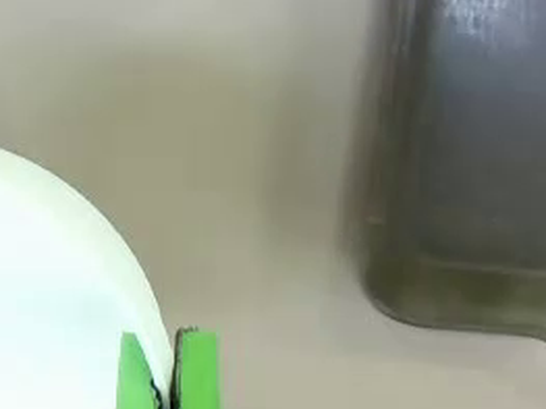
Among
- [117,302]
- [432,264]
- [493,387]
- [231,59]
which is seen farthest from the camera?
[493,387]

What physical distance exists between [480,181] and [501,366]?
0.307 feet

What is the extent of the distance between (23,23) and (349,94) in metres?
0.132

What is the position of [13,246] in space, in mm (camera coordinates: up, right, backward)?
(-9, -53, -147)

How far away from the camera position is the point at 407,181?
0.989ft

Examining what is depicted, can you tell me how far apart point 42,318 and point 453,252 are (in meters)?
0.200

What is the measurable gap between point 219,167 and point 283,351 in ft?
0.295

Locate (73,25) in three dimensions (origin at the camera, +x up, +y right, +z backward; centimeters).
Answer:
(7.0, -7.7, -28.1)

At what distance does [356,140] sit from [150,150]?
0.082 metres

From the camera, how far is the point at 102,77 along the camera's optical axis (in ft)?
0.945

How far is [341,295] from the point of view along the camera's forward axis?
32.3cm

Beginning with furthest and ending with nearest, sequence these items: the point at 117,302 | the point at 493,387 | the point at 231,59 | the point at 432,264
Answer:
the point at 493,387 > the point at 432,264 > the point at 231,59 > the point at 117,302

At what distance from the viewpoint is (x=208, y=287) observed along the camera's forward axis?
0.320 meters

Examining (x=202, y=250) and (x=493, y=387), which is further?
(x=493, y=387)

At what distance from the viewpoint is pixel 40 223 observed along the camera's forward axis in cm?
14.2

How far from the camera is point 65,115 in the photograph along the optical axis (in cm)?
29.3

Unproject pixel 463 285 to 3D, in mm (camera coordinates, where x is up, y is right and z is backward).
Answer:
(-34, 81, -311)

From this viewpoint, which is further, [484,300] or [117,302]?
[484,300]

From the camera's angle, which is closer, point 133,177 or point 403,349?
point 133,177

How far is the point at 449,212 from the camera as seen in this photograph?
0.307 metres

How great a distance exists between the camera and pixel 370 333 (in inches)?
12.97

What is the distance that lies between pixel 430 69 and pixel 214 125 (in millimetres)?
88

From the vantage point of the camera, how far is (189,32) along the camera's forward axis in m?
0.283
